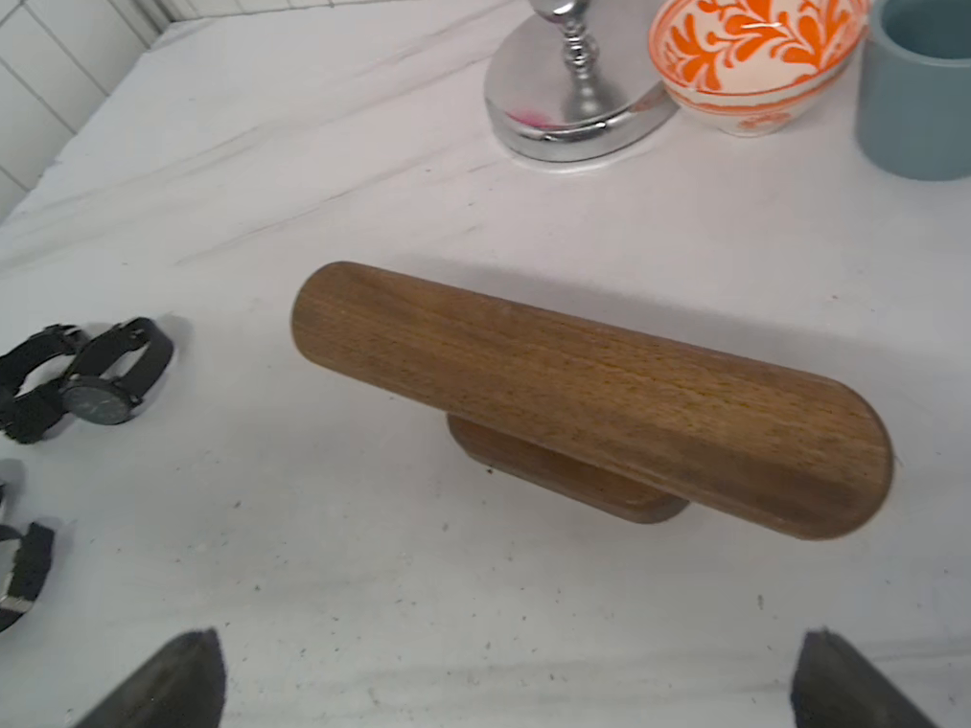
Q1. If the watch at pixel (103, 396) were mistakenly moved to exactly where the cup is, would it shift to the left or right?
a. right b. left
A1. a. right

Q2. Going sideways from the right border of the picture to the cup, would the path cross the watch's horizontal position?
a. no b. yes
A2. a. no

Q3. Which of the cup or the watch would a wiper moving downward from the image's top border reach sooner?
a. the watch b. the cup
A3. b. the cup

